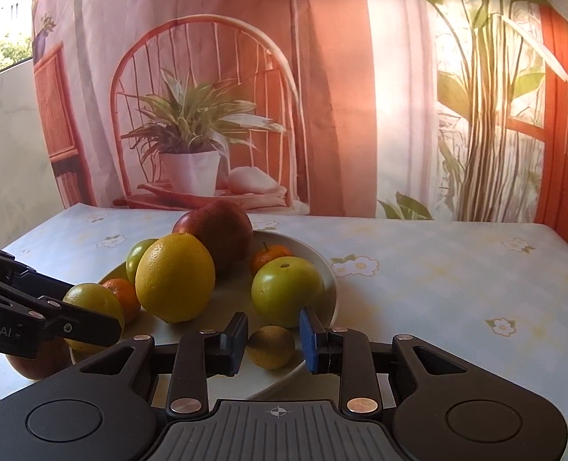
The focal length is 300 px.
point column 72, row 157 vs the small brownish-yellow fruit at column 271, row 347 farther: point column 72, row 157
depth to point column 97, row 236 (centimetres): 37
the cloth at column 469, row 288/point column 448, row 446 farther from lens: cloth at column 469, row 288
point column 302, row 302/point column 361, row 314 closer to camera: point column 302, row 302
the cloth at column 469, row 288–the small brownish-yellow fruit at column 271, row 347 distance (centimetres): 18
point column 243, row 116 observed depth (centimetres): 45
